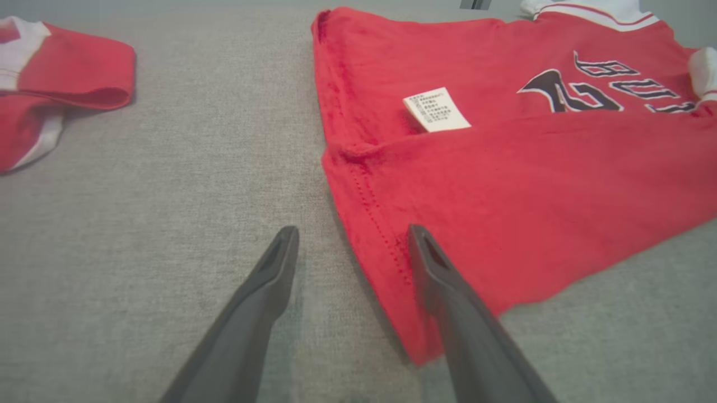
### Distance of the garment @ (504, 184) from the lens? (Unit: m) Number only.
0.130

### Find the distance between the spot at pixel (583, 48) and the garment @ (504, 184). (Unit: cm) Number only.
19.8

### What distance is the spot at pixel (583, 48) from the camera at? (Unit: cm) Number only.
22.3

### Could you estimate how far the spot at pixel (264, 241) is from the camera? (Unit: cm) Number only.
12.0

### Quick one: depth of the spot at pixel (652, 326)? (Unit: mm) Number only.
113

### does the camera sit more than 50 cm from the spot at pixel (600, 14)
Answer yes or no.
No.

